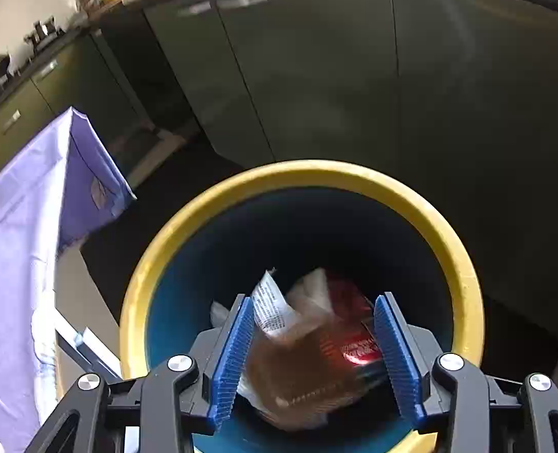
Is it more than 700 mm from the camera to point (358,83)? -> No.
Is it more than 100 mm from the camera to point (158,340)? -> Yes.
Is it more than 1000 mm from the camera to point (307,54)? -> No.
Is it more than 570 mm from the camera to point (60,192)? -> No.
